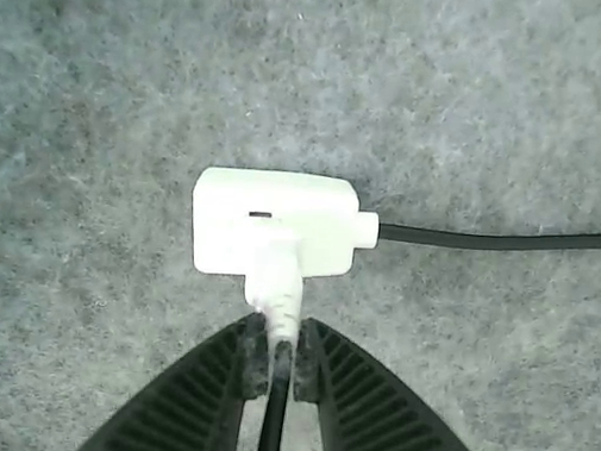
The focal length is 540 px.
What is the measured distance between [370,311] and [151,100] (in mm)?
102

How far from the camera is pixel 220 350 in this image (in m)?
0.116

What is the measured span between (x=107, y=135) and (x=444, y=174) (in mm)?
106

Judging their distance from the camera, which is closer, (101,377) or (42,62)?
(42,62)

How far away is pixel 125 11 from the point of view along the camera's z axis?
15.7cm

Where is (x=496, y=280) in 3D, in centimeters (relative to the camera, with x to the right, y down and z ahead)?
(6.8, 1.9, 18.4)

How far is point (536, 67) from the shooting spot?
15.7 centimetres

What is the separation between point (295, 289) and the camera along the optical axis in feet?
0.468

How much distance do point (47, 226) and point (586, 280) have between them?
0.185 m

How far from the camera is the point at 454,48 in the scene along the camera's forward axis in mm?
156

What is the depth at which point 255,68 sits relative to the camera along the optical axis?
0.162m

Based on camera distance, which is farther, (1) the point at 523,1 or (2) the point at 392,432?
(1) the point at 523,1

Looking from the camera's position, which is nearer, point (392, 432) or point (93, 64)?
point (392, 432)

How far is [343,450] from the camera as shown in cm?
9.0

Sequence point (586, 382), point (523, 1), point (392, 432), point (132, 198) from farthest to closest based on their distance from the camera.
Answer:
point (586, 382) > point (132, 198) > point (523, 1) > point (392, 432)

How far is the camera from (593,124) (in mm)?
162

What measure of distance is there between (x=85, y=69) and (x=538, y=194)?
0.476 feet

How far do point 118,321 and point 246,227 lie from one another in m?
0.073

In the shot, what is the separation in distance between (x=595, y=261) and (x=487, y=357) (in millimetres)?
51

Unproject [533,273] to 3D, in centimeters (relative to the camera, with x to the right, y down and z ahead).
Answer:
(8.1, 1.6, 18.2)

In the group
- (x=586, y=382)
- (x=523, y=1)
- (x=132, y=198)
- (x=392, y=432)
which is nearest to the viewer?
(x=392, y=432)

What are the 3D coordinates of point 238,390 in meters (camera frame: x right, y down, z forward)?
(-0.013, 0.034, 0.111)

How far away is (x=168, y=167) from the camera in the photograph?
175 mm
